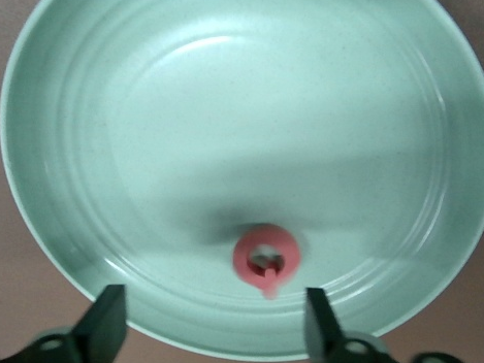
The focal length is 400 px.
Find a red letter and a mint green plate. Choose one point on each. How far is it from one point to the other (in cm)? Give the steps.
Red letter: pixel (266, 259), depth ≈ 20.0 cm
Mint green plate: pixel (93, 47), depth ≈ 16.1 cm
Offset across the image ≈ 11.9 cm
Depth offset = 20.0 - 16.1 = 3.9 cm
Straight-line distance = √(offset across the image² + depth offset²) = √(11.9² + 3.9²) = 12.5 cm
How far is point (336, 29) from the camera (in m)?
0.148
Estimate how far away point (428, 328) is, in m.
0.218
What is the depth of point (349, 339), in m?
0.117
